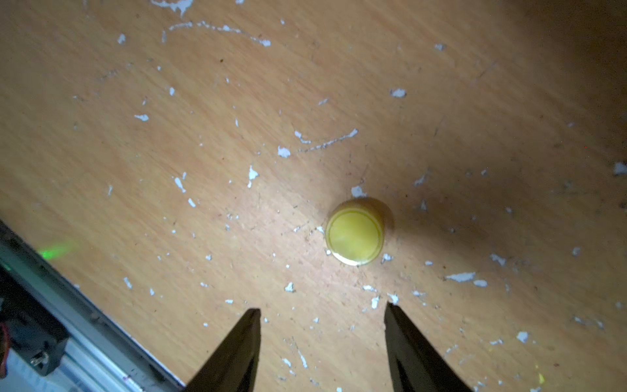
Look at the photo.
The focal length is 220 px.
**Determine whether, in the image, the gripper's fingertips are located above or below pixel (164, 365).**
above

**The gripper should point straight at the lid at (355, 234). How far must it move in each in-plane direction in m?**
right 0.020 m, then up 0.015 m

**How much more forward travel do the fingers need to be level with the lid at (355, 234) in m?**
~0.037 m

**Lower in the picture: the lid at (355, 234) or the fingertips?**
the fingertips

